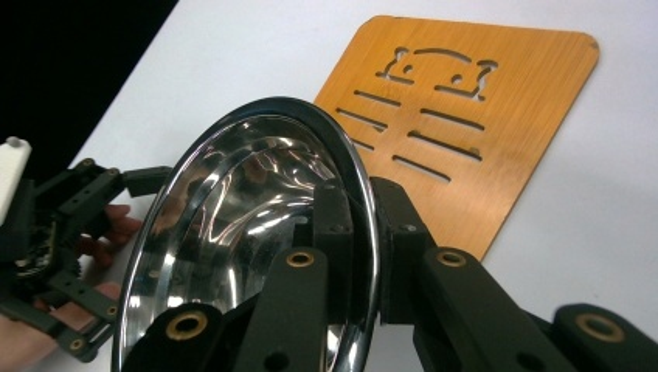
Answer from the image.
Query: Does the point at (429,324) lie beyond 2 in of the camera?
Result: Yes.
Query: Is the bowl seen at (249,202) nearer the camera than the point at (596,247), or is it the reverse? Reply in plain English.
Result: The point at (596,247) is closest.
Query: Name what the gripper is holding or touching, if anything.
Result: A shiny metal bowl
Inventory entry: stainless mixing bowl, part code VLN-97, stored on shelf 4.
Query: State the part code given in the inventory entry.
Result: VLN-97
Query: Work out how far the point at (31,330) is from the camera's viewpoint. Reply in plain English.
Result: It's roughly 9.1 in from the lens.
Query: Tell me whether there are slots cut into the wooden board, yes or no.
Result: Yes, the wooden board has several slots cut into it.
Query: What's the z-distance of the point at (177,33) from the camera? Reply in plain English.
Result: Its depth is about 16.1 in.
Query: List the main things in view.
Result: Metal bowl, wooden board with cutouts, black grippers, a hand, white table
